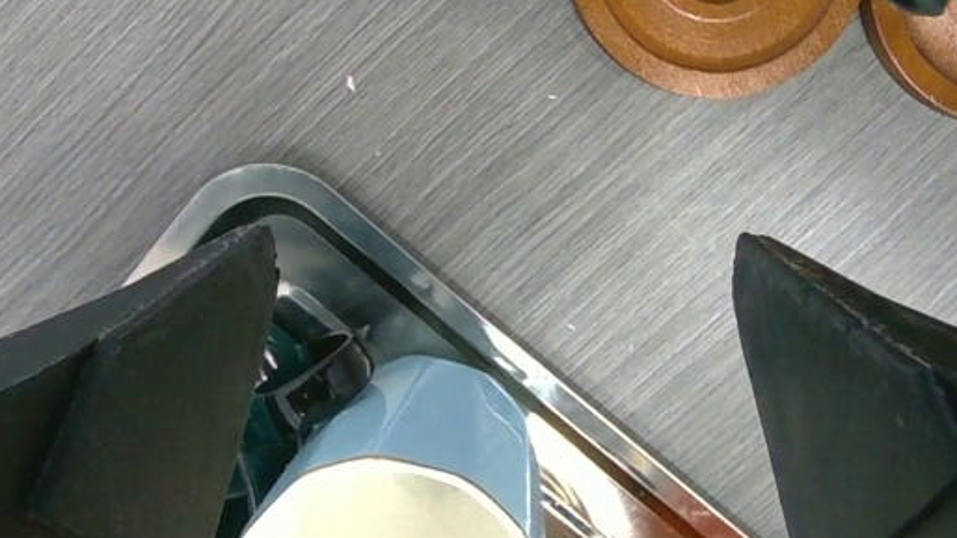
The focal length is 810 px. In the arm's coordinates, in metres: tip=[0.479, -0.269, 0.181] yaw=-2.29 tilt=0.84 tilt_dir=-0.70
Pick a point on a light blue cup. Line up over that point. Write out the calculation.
Light blue cup: pixel (425, 442)
Going straight down, the gripper lands at: (518, 185)
Error right in the picture: about -0.023 m
Error up in the picture: about -0.062 m
Picture right, in the arm's axes = (cos(yaw), sin(yaw)) = (cos(-2.29), sin(-2.29)) = (-0.659, -0.752)
Picture up, in the arm's axes = (-sin(yaw), cos(yaw)) = (0.752, -0.659)
Move = error right * picture right + error up * picture up = -0.023 * (-0.659, -0.752) + (-0.062) * (0.752, -0.659) = (-0.031, 0.058) m
Target = tip + move = (0.479, -0.269) + (-0.031, 0.058) = (0.448, -0.211) m
Length of the move = sqrt((-0.031)^2 + 0.058^2) = 0.066 m
Lined up already (within 0.02 m)? 0.066 >= 0.02, so no
